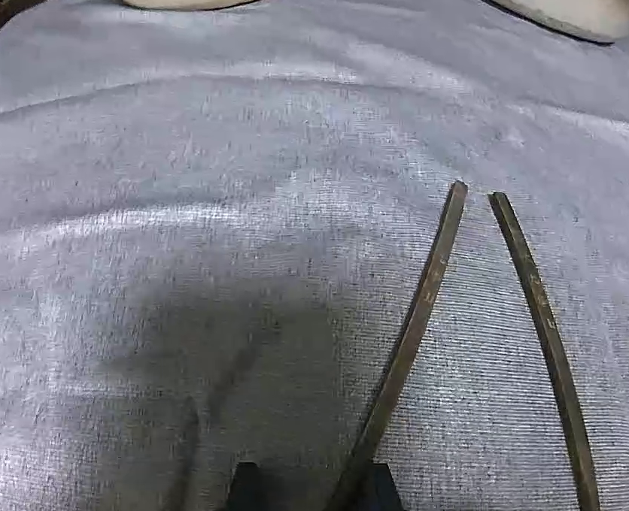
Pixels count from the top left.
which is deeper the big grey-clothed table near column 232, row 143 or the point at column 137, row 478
It's the big grey-clothed table near column 232, row 143.
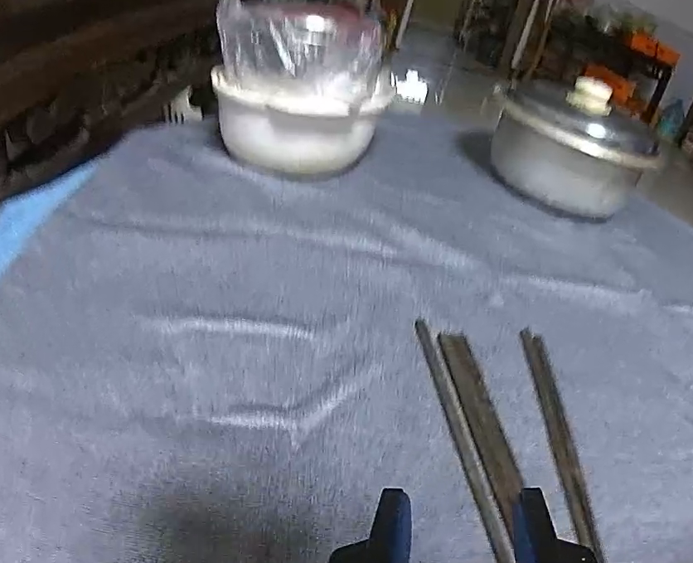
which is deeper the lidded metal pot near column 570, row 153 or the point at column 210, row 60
It's the point at column 210, row 60.
